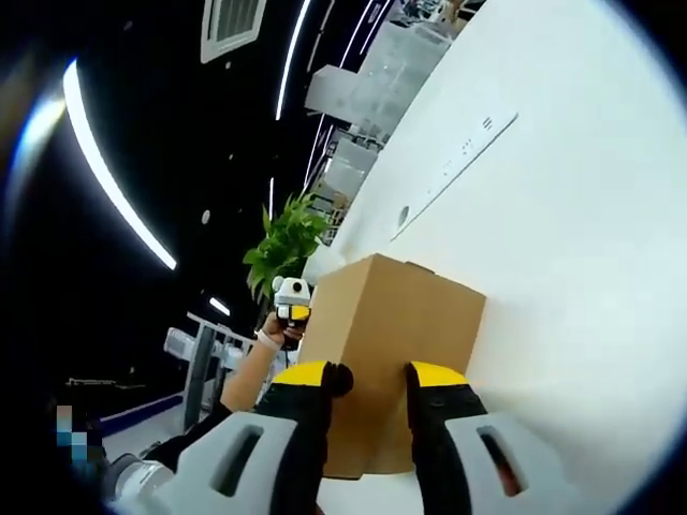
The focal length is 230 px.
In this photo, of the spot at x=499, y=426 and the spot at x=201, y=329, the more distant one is the spot at x=201, y=329.
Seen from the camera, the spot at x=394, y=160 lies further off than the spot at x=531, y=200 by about 0.469 m.
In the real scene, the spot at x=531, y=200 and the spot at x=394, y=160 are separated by 0.530 m, point to point.
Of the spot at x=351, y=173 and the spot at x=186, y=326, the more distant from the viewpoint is the spot at x=186, y=326.
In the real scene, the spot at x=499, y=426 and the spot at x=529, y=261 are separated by 0.108 m, point to point.
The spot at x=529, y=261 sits 0.115 m from the camera.
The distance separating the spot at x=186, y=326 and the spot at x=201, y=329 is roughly 1.421 m.
